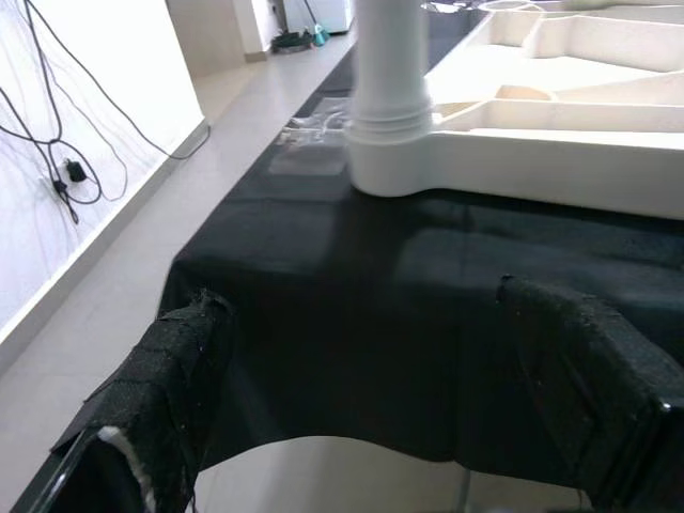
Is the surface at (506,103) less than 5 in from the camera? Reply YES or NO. NO
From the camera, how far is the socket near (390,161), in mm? I'd say 264 mm.
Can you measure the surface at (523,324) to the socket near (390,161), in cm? About 18.7 cm apart.
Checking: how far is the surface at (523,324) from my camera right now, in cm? Maybe 9.3 cm.
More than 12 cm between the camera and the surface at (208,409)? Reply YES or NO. NO
